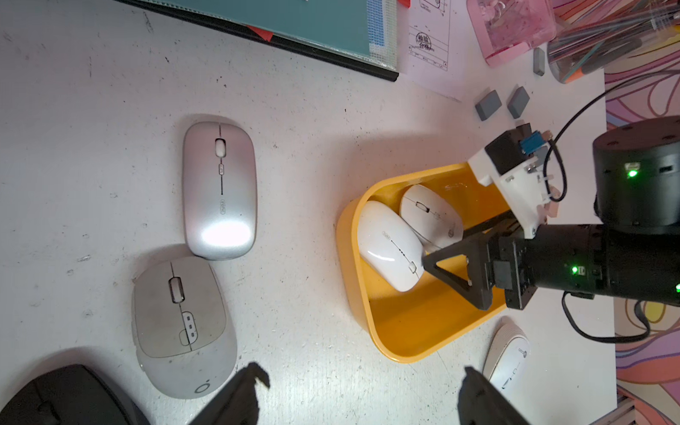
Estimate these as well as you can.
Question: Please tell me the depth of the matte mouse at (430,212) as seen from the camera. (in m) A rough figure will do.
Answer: 0.33 m.

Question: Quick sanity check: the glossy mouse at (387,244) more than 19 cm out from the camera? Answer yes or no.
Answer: Yes.

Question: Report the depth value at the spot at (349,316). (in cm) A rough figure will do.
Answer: 31 cm.

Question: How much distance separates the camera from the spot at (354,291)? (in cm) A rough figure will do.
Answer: 26 cm.

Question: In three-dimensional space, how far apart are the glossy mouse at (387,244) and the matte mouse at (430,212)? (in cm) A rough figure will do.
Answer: 7 cm.

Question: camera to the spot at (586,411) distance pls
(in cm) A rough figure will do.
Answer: 48 cm.

